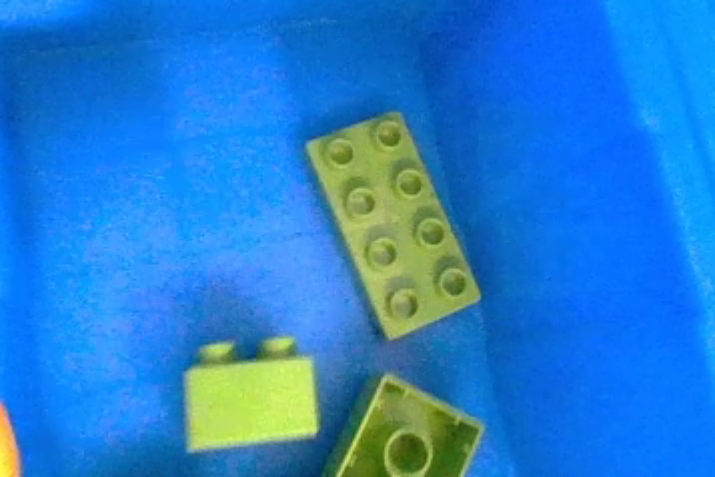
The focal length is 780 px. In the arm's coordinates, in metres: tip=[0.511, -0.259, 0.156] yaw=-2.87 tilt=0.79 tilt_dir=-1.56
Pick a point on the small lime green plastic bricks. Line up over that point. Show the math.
Small lime green plastic bricks: pixel (391, 223)
Going straight down, the gripper lands at: (291, 416)
Error right in the picture ≈ 0.030 m
Error up in the picture ≈ 0.054 m
Picture right, in the arm's axes = (cos(yaw), sin(yaw)) = (cos(-2.87), sin(-2.87)) = (-0.963, -0.268)
Picture up, in the arm's axes = (-sin(yaw), cos(yaw)) = (0.268, -0.963)
Move = error right * picture right + error up * picture up = 0.030 * (-0.963, -0.268) + 0.054 * (0.268, -0.963) = (-0.014, -0.060) m
New position = tip + move = (0.511, -0.259) + (-0.014, -0.060) = (0.497, -0.319) m
Distance to move = sqrt((-0.014)^2 + (-0.060)^2) = 0.062 m
Lined up before the move (within 0.02 m)? 0.062 >= 0.02, so no
